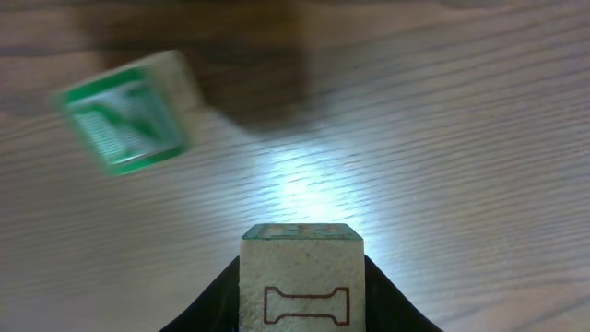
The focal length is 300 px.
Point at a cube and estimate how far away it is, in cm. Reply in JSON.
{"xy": [301, 258], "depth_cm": 7.2}
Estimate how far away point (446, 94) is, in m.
0.125
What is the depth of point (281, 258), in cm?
7.3
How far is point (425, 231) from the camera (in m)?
0.160
